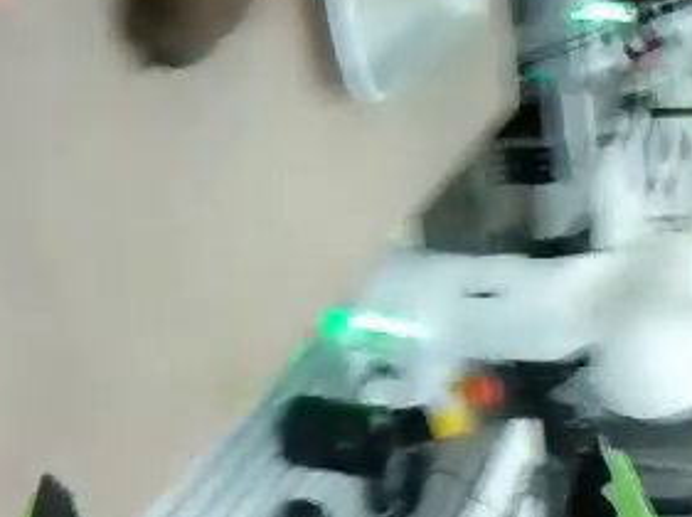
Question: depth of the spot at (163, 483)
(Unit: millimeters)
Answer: 520 mm

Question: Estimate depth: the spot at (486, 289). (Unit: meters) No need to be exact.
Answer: 0.97 m

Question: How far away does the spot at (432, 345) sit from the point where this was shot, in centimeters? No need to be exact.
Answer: 99 cm

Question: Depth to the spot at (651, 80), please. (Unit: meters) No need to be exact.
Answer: 2.67 m

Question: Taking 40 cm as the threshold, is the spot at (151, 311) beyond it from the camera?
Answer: yes

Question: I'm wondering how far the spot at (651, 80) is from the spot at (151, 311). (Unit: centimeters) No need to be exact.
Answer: 249 cm

